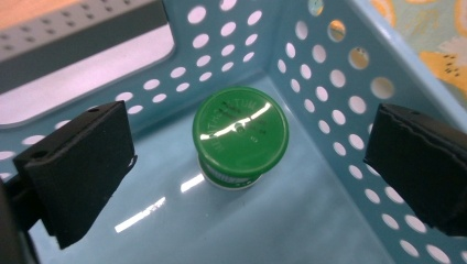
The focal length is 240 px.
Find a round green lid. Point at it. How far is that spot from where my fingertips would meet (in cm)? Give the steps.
Where the fingertips would meet: pixel (244, 121), depth ≈ 10.8 cm
Round green lid: pixel (240, 127), depth ≈ 9.9 cm
Forward = object depth - fingertip depth = 9.9 - 10.8 = -0.9 cm
Right of the fingertips ≈ -0.2 cm
Down from the fingertips ≈ 0.3 cm
Distance = √(forward² + right² + down²) = √((-0.9)² + (-0.2)² + 0.3²) = 1.0 cm
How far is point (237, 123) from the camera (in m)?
0.099
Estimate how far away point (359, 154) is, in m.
0.122
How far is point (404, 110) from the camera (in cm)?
7.5
